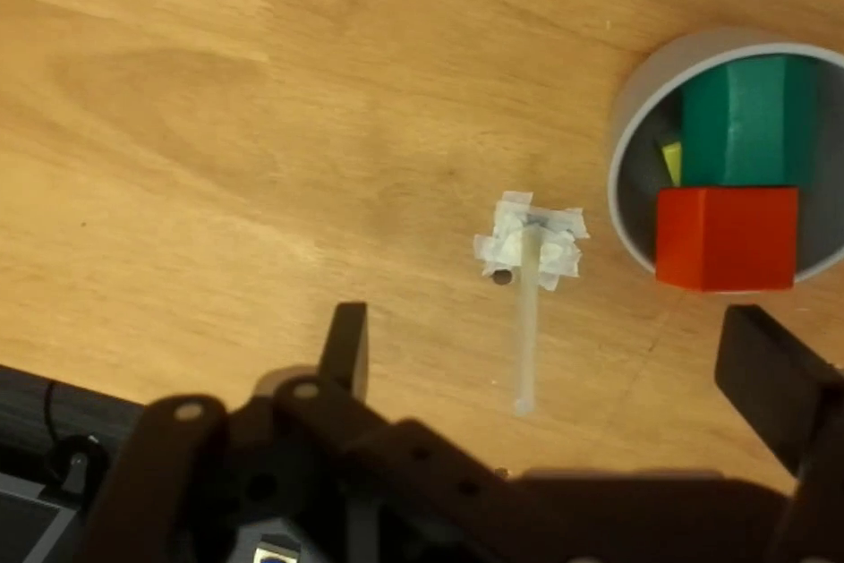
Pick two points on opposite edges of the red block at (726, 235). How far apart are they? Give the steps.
Actual span ≈ 3.2 cm
Opposite edges: (726, 187), (726, 293)
Span in pixels = 293 − 187 = 106 px
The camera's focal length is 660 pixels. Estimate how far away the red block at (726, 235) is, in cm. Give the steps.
Depth = focal length × actual span ÷ span in pixels = 660 × 3.2 ÷ 106 = 19.9 cm
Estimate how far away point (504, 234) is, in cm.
29.7
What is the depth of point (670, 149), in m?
0.235
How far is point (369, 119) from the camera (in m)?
0.278
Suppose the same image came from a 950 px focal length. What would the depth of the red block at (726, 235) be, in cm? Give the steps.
Depth = focal length × actual span ÷ span in pixels = 950 × 3.2 ÷ 106 = 28.7 cm
